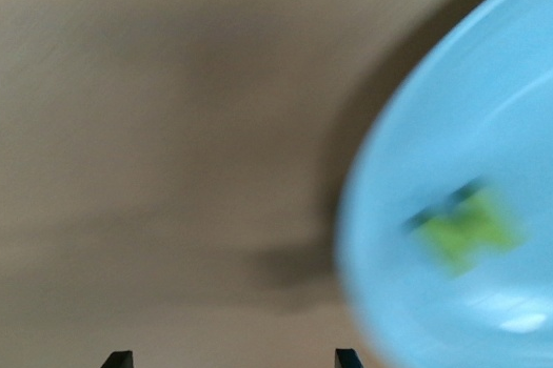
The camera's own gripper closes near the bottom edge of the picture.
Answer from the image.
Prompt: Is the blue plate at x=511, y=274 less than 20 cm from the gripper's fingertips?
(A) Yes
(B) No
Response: A

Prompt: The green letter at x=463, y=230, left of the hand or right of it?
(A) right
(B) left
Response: A

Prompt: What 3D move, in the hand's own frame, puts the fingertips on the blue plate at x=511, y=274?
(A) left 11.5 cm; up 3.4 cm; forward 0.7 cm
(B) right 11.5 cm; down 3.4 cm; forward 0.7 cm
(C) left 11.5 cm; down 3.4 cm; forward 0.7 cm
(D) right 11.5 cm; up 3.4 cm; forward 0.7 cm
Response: D

